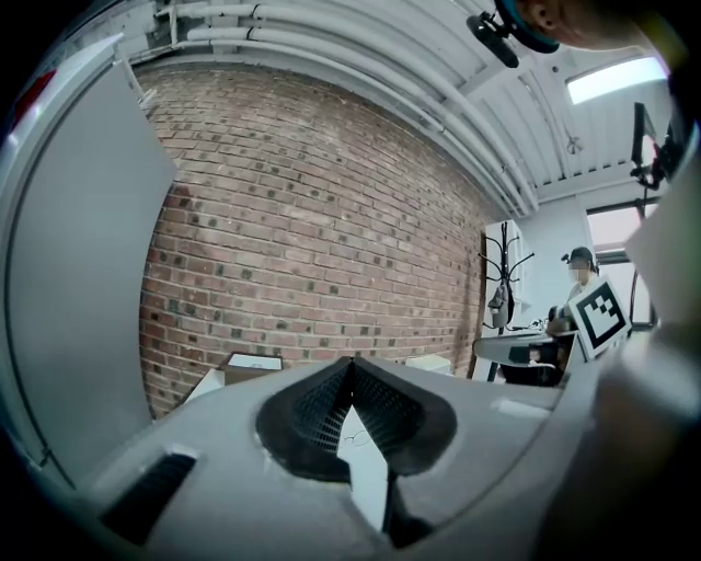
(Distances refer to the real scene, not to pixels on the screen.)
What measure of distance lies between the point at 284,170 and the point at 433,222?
3.094 feet

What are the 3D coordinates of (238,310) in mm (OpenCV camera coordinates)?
(-427, 129, 554)

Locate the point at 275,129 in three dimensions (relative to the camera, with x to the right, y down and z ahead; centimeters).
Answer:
(-36.9, -72.9, 61.4)

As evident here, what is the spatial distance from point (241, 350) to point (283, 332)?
0.596ft

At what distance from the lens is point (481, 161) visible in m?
1.226

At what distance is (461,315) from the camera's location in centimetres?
112.4

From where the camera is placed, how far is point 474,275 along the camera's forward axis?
4.059 feet

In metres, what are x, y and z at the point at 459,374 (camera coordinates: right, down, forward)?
(0.915, 0.816, 1.120)

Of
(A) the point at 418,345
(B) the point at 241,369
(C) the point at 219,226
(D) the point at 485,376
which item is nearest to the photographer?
(B) the point at 241,369

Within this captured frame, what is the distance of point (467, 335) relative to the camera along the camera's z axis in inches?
45.67

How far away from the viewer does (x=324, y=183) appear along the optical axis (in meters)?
0.715

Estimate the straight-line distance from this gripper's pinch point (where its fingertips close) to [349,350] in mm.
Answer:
688

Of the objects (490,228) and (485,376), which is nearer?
(485,376)

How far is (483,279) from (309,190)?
5.335 feet

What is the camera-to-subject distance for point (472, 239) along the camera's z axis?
125.3 centimetres

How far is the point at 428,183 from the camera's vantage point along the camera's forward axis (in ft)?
3.388

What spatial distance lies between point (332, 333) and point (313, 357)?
133mm

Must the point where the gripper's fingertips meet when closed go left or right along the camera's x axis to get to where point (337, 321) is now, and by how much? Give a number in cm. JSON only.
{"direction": "left", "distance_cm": 6.3}

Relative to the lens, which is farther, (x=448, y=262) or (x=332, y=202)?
(x=448, y=262)

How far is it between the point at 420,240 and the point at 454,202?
614mm

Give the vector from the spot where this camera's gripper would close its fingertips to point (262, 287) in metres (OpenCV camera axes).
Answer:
(-0.348, -0.012, 0.486)

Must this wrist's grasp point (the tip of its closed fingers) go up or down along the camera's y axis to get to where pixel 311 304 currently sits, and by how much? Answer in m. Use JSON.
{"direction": "down", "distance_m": 0.060}

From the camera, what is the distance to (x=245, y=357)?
1.714 ft

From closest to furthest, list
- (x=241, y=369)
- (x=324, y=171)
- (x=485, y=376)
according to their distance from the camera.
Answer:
(x=241, y=369)
(x=324, y=171)
(x=485, y=376)

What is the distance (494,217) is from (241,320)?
256.2cm

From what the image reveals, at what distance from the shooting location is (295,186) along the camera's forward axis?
25.91 inches

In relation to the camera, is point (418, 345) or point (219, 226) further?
point (418, 345)
